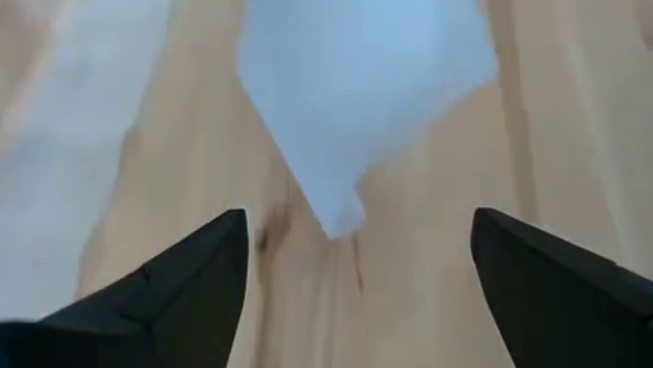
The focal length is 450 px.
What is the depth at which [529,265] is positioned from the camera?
84mm

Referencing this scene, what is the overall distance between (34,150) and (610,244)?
1.040ft

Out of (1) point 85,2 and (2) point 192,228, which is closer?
(2) point 192,228

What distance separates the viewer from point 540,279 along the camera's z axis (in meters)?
0.08

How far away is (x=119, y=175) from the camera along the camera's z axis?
10.00 inches

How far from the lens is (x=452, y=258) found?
21.8 centimetres

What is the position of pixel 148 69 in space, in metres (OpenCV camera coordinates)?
(-0.116, -0.075, 0.289)

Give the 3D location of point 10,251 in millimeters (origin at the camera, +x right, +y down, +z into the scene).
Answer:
(-167, 35, 238)

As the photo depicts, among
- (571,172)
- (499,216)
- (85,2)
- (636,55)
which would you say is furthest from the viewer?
(85,2)

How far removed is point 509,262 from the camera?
0.298 ft

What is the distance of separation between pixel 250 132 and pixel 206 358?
0.634ft

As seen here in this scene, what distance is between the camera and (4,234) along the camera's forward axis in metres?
0.24

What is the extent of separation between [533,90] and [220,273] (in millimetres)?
233

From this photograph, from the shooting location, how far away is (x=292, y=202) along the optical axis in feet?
0.78

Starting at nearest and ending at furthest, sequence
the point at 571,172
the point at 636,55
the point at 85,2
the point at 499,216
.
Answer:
the point at 499,216
the point at 571,172
the point at 636,55
the point at 85,2

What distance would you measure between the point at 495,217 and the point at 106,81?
0.27 m

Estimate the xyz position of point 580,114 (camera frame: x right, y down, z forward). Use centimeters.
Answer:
(14.0, -3.9, 24.8)

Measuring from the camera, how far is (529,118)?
0.25m

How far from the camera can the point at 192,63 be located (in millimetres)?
288

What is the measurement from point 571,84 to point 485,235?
20.0cm

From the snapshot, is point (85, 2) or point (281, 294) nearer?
point (281, 294)

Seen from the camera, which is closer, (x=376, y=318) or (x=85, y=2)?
(x=376, y=318)

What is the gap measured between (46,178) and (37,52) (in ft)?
0.36
